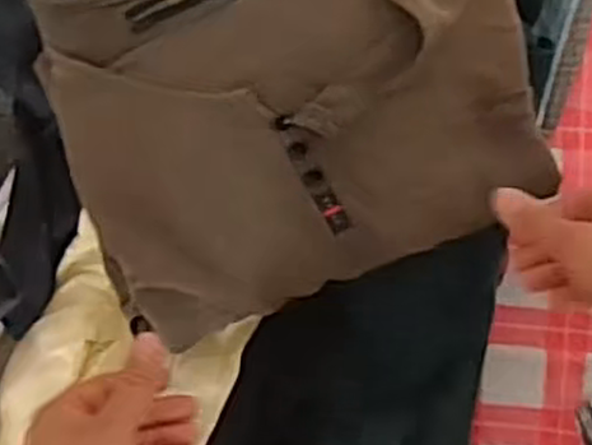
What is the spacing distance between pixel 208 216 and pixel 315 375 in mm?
129

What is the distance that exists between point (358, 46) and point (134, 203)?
14.5 cm

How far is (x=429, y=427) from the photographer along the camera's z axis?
57.7cm

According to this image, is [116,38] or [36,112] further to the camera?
[36,112]

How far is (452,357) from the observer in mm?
576

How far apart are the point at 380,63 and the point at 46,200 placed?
0.215m

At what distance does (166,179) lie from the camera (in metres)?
0.489

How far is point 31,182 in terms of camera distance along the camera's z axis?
1.820ft

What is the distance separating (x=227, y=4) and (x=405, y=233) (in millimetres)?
158

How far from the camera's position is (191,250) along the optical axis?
498mm

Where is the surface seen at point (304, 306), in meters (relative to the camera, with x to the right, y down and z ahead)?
(0.005, 0.050, 0.555)

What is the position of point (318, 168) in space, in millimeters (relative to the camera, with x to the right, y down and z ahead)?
(12, -29, 500)

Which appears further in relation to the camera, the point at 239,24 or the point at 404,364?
the point at 404,364

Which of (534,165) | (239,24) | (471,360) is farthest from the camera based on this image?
(471,360)

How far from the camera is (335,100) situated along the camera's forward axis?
0.486 meters

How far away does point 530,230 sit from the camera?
19.56 inches

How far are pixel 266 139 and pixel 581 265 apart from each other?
0.172 metres

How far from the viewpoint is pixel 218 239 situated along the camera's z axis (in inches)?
19.56

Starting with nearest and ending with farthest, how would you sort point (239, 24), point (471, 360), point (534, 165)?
point (239, 24), point (534, 165), point (471, 360)

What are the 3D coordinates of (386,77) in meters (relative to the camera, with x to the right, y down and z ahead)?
(0.048, -0.077, 0.487)

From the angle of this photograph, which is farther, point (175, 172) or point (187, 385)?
point (187, 385)

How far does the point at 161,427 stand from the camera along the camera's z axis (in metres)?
0.514

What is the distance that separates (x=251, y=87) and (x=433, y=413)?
0.236 metres
